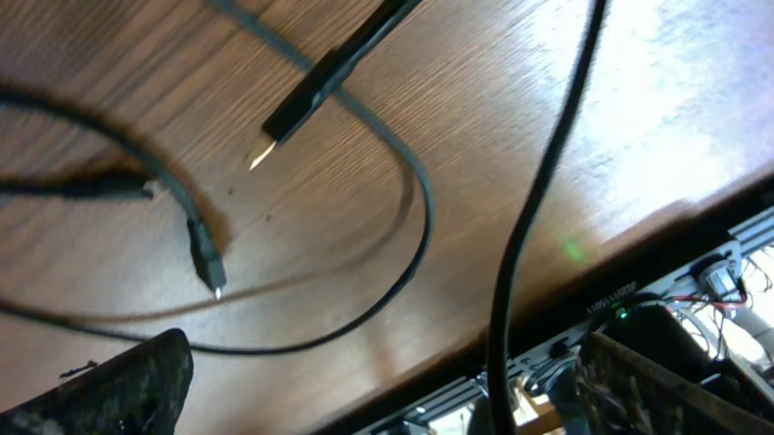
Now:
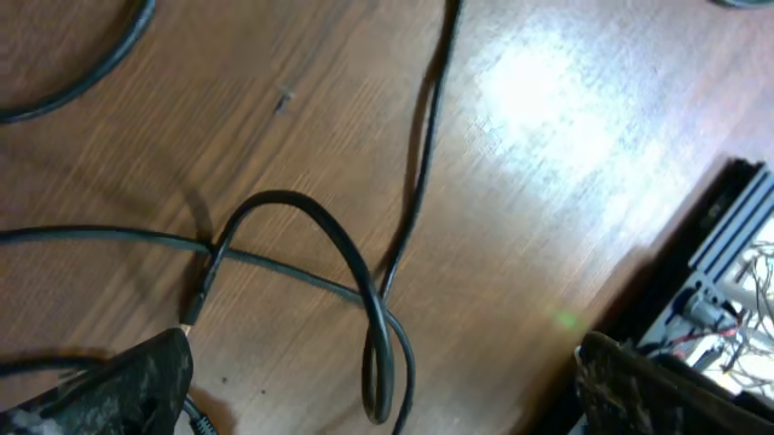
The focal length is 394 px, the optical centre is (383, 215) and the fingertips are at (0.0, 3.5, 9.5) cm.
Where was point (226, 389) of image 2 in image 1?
[230, 202]
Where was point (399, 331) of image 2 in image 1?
[429, 200]
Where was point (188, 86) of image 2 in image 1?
out of view
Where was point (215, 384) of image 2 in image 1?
[220, 194]
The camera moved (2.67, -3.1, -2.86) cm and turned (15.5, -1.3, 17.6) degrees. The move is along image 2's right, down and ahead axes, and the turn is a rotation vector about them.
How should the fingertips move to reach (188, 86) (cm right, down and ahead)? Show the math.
In image 1: out of view, so can't triangulate
Depth ≈ 17.9 cm
Right of the camera = (x − centre x) × depth / focal length = (188 − 383) × 17.9 / 394 = -8.9 cm
Down from the camera = (y − centre y) × depth / focal length = (86 − 215) × 17.9 / 394 = -5.9 cm
Offset = (right, down, depth) − fingertips = (-8.9, -5.9, 17.9) − (0.0, 3.5, 9.5) = (-8.9, -9.4, 8.4) cm
If I closed now, would that point be between the fingertips? no
